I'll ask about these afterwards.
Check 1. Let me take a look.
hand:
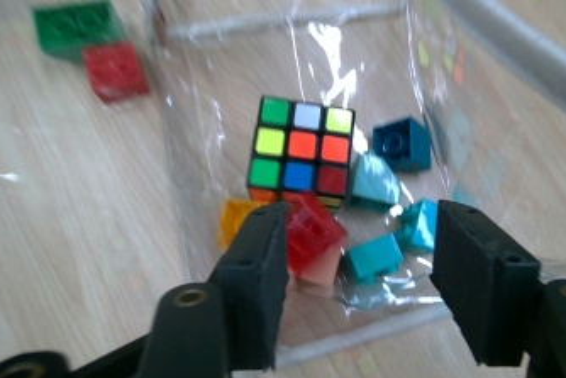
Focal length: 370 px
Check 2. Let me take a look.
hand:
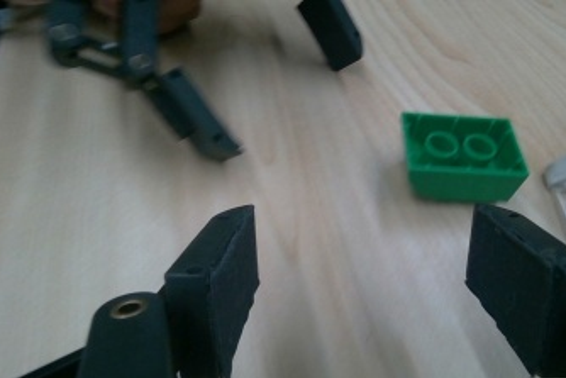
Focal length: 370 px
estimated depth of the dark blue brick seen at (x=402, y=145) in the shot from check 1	25.9 centimeters.
